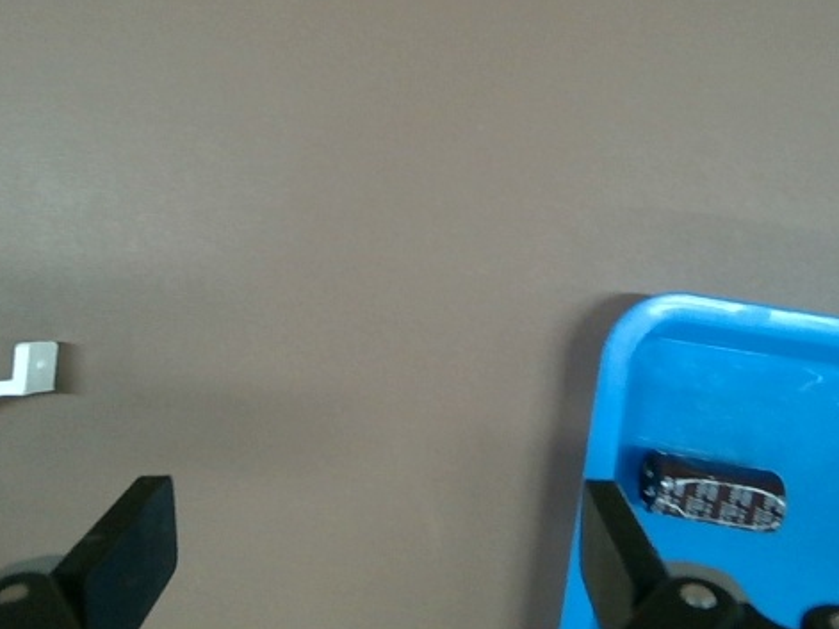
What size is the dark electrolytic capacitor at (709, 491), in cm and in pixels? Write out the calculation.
Physical size ≈ 6.5 cm
Edges: (641, 478), (784, 505)
Size in pixels = √((784 − 641)² + (505 − 478)²) = 146 px
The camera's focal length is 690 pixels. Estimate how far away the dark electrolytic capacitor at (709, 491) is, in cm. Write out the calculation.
Depth = focal length × physical size ÷ size in pixels = 690 × 6.5 ÷ 146 = 30.7 cm
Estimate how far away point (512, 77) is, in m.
0.360
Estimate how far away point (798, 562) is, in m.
0.349
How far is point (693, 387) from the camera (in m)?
0.353
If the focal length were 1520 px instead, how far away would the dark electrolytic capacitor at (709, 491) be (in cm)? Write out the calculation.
Depth = focal length × physical size ÷ size in pixels = 1520 × 6.5 ÷ 146 = 67.7 cm
